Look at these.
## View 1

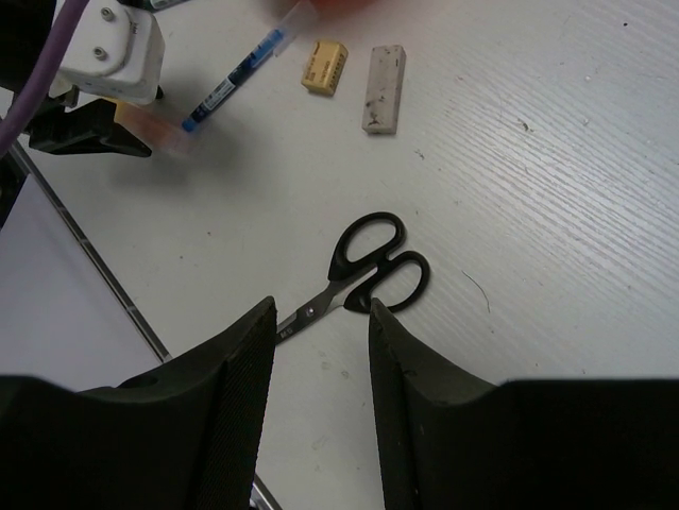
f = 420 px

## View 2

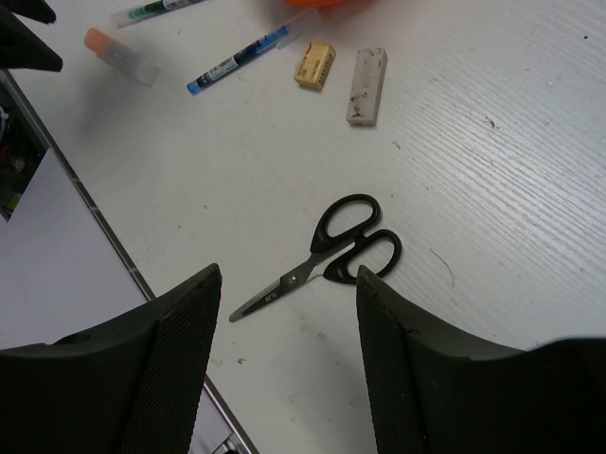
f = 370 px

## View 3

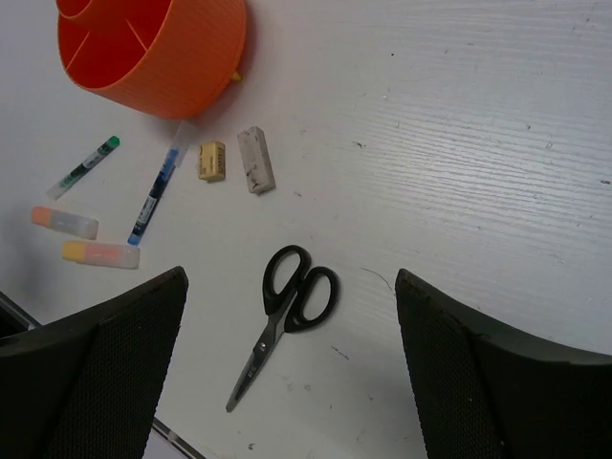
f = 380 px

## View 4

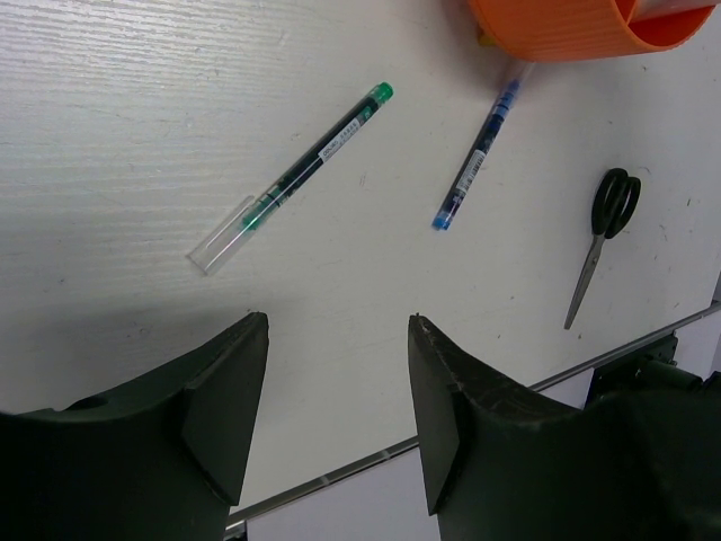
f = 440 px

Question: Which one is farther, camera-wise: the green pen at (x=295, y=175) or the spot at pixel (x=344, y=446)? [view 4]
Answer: the spot at pixel (x=344, y=446)

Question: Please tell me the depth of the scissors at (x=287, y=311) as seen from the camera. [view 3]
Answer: about 0.296 meters

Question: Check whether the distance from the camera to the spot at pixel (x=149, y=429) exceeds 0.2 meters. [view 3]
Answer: no

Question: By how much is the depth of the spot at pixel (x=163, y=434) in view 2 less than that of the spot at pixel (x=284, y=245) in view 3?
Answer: 0.216 meters

